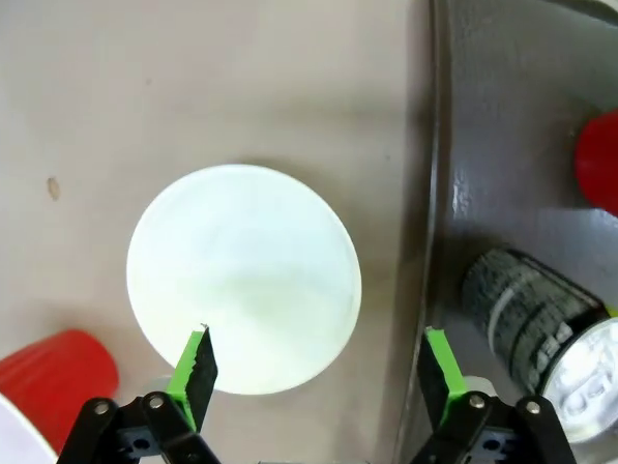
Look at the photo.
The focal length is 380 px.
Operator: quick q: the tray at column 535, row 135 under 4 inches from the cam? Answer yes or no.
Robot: no
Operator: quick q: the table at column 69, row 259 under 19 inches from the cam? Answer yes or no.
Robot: yes
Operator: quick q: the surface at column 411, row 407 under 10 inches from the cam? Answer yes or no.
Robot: yes
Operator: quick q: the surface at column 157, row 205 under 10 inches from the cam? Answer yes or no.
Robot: yes
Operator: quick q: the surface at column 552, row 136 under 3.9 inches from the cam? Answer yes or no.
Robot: no
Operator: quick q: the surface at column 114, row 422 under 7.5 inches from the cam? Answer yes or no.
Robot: yes
